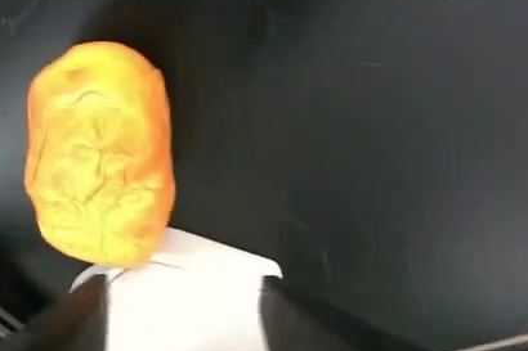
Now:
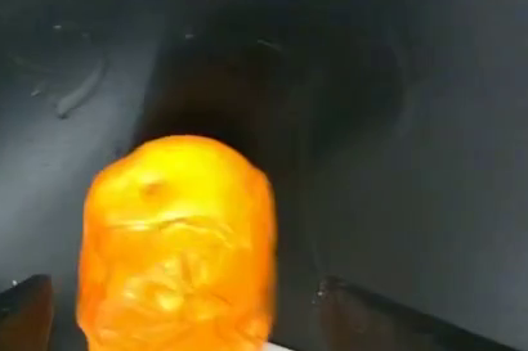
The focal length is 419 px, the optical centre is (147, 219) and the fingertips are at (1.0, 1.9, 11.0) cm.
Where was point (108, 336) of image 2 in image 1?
[47, 193]
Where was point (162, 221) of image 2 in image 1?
[80, 94]
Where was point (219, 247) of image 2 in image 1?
[119, 111]
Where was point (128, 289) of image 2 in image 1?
[58, 151]
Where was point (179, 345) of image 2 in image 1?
[99, 195]
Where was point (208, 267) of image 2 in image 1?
[112, 126]
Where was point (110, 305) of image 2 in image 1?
[46, 165]
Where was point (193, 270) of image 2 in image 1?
[102, 130]
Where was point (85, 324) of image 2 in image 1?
[30, 187]
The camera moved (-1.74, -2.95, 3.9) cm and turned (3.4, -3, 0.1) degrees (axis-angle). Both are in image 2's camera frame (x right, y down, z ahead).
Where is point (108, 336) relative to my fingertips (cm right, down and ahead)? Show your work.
In image 1: (47, 193)
Lens distortion: small
With the camera's turn undone = (47, 193) rotated by (-3.4, 3, -0.1) degrees = (70, 218)
Shift in y = 218 - 336 = -118 px
Pixels from centre = 218 - 219 = -1 px
Depth = (focal length * move down - pixels from centre * move ahead) / shift = (419 * (-2.95) - (-1) * 3.9) / (-118) = (-1236.05 - (-3.9)) / (-118) = -1232.15 / (-118) = 10.4 cm
Right of the camera = (x - centre x) * depth / focal length = (108 - 147) * 10.4 / 419 = -1.0 cm
Down from the camera = (y - centre y) * depth / focal length = (336 - 219) * 10.4 / 419 = 2.9 cm
Offset = (right, down, depth) - fingertips = (-1.0, 2.9, 10.4) - (1.0, 1.9, 11.0) = (-2.0, 1.0, -0.6) cm
Is that point where the fingertips would close? yes
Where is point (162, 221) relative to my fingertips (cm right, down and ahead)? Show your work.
In image 1: (80, 94)
Lens distortion: small
With the camera's turn undone = (80, 94) rotated by (-3.4, 3, -0.1) degrees = (103, 121)
Shift in y = 121 - 221 = -100 px
Pixels from centre = 121 - 219 = -98 px
Depth = (focal length * move down - pixels from centre * move ahead) / shift = (419 * (-2.95) - (-98) * 3.9) / (-100) = (-1236.05 - (-382.2)) / (-100) = -853.85 / (-100) = 8.5 cm
Right of the camera = (x - centre x) * depth / focal length = (162 - 147) * 8.5 / 419 = 0.3 cm
Down from the camera = (y - centre y) * depth / focal length = (221 - 219) * 8.5 / 419 = 0.0 cm
Offset = (right, down, depth) - fingertips = (0.3, 0.0, 8.5) - (1.0, 1.9, 11.0) = (-0.7, -1.9, -2.5) cm
Is that point where the fingertips would close? no
